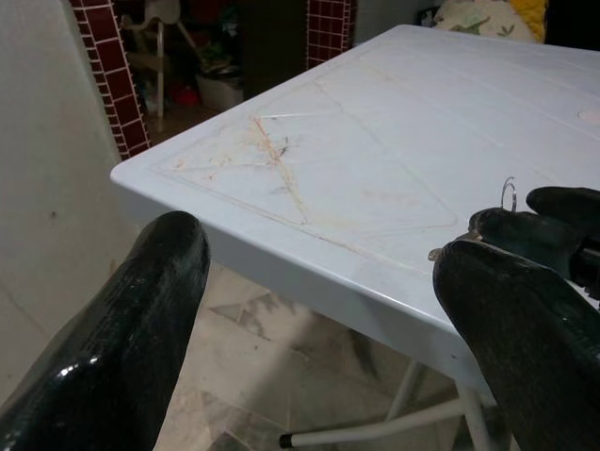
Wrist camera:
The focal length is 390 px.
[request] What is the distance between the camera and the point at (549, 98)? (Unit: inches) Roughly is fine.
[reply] About 20 in
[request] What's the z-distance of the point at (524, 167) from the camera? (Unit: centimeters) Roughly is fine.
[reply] About 35 cm
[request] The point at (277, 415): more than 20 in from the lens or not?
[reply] Yes
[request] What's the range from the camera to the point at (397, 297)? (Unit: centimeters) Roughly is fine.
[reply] About 23 cm
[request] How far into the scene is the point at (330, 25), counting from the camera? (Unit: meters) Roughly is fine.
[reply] About 1.27 m
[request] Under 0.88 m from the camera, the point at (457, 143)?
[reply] Yes
